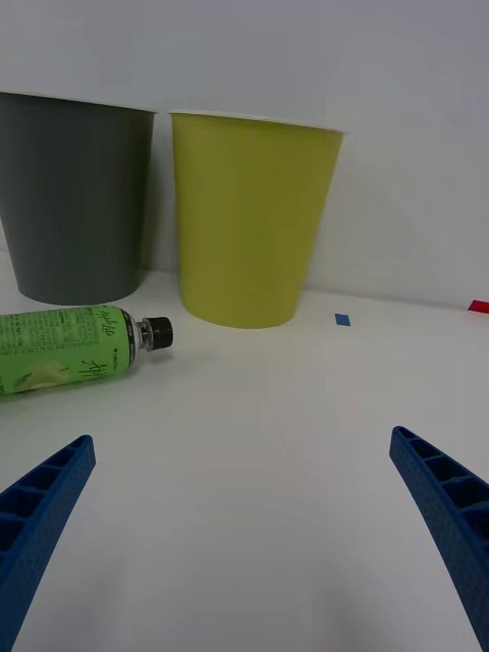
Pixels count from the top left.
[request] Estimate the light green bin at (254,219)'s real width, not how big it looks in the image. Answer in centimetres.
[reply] Around 16.9 cm.
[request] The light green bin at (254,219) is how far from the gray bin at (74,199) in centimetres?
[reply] Around 19.8 cm.
